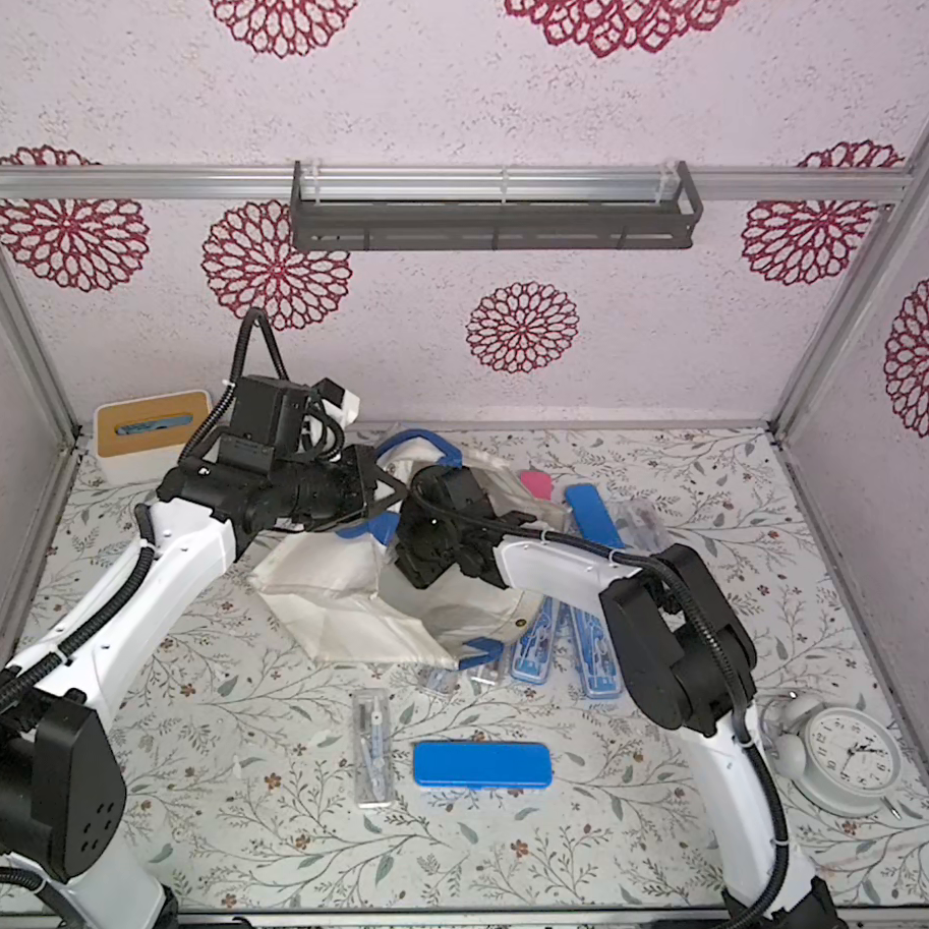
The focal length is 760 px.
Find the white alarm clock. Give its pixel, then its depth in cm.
(856, 771), 84.3 cm
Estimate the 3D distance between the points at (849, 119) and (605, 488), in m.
0.554
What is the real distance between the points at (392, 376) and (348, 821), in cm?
67.0
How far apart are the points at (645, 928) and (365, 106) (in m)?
0.965
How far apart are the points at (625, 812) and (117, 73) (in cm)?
101.8
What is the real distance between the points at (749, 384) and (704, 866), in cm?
76.0
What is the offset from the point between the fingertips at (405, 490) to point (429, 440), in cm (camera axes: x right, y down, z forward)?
2.9, -5.8, 4.9
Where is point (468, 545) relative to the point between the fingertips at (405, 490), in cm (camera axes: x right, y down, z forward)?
6.9, 6.0, 1.1
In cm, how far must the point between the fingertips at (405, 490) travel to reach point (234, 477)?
25.1
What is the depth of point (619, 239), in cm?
89.5
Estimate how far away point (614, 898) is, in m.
0.800
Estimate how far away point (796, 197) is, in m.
0.992
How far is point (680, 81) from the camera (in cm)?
87.5
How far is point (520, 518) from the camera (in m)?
0.816
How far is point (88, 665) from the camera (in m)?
0.469
